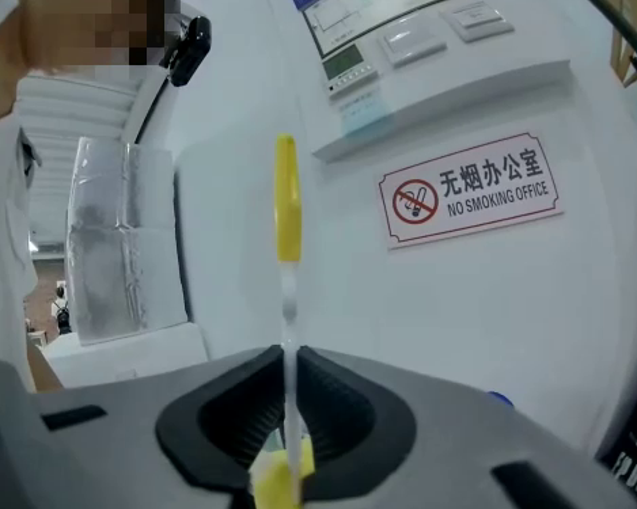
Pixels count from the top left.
Q: Pick the farther one: the point at (311, 246) or the point at (196, 288).
A: Farther: the point at (196, 288)
Q: How far from the camera would you say the point at (474, 192) is? Round it.
A: 24 centimetres from the camera.
Q: Which is the closer of the two, the point at (112, 144) or the point at (156, 145)?
A: Pretty sure it's the point at (112, 144).
Q: Farther one, the point at (185, 137) or the point at (368, 308)?
A: The point at (185, 137).
Q: how far away is the point at (185, 137) from the point at (112, 144)
Round it.
A: Estimated: 29 centimetres.
